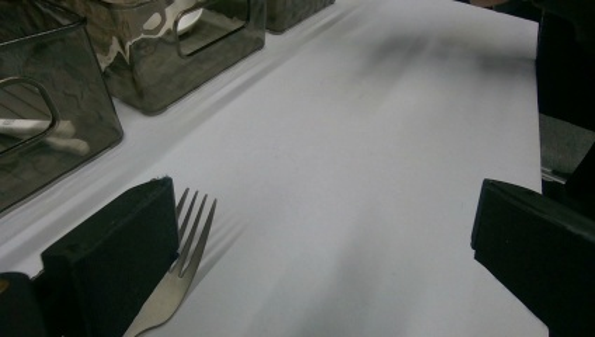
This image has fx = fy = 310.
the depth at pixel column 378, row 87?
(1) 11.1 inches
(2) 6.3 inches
(1) 11.1 inches
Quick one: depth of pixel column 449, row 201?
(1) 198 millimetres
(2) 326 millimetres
(1) 198 millimetres
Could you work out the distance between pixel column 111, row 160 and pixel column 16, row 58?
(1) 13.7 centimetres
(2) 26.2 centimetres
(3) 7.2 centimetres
(3) 7.2 centimetres
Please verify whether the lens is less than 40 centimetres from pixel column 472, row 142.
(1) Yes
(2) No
(1) Yes
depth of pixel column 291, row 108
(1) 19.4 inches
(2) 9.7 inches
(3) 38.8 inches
(2) 9.7 inches
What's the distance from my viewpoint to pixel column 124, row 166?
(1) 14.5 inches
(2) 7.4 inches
(2) 7.4 inches
